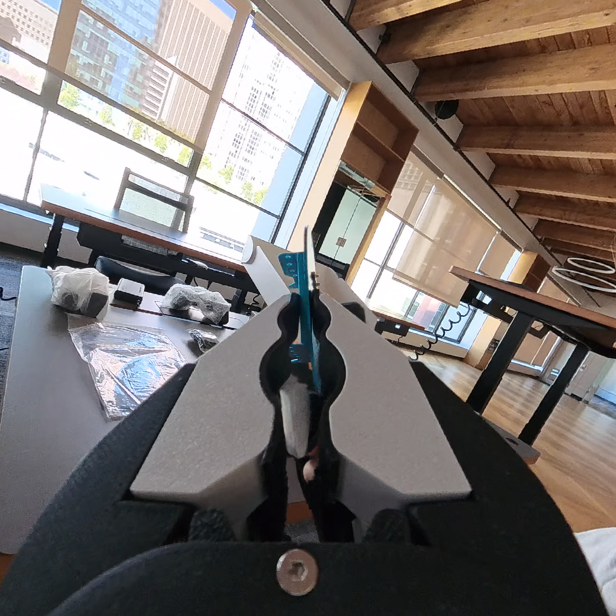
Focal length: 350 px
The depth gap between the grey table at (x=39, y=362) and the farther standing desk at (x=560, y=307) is 85 cm.
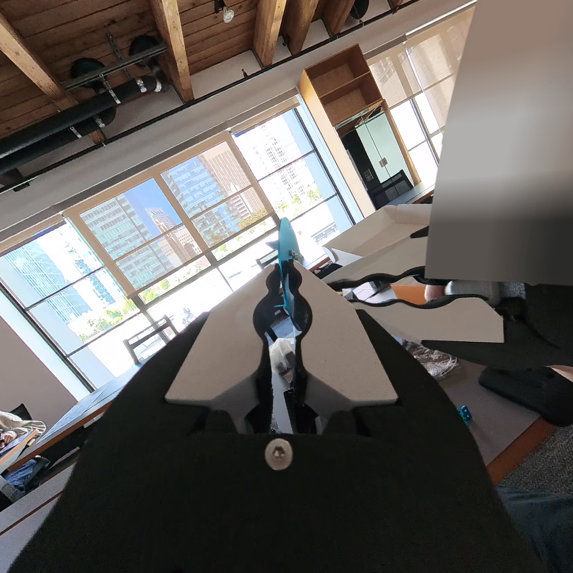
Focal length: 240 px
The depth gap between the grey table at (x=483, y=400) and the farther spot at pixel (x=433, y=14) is 365 cm.
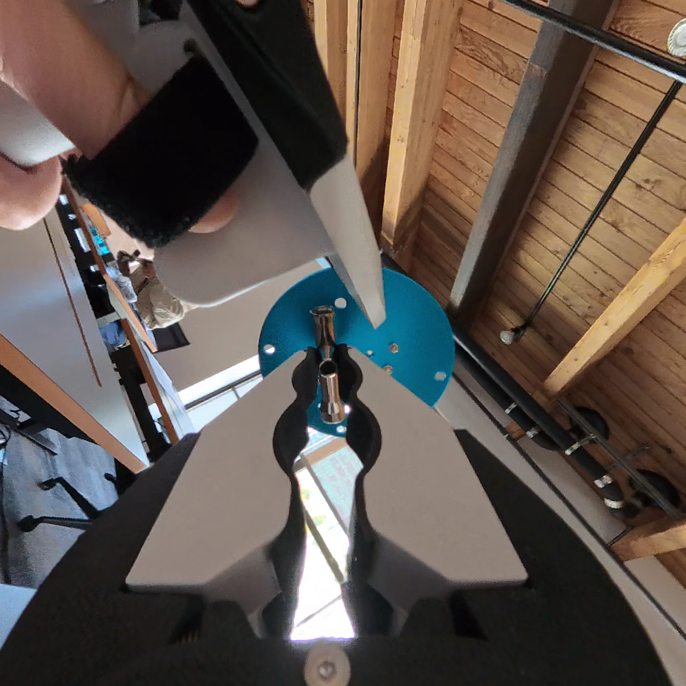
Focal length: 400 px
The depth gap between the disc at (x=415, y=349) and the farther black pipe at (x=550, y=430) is 284 cm.
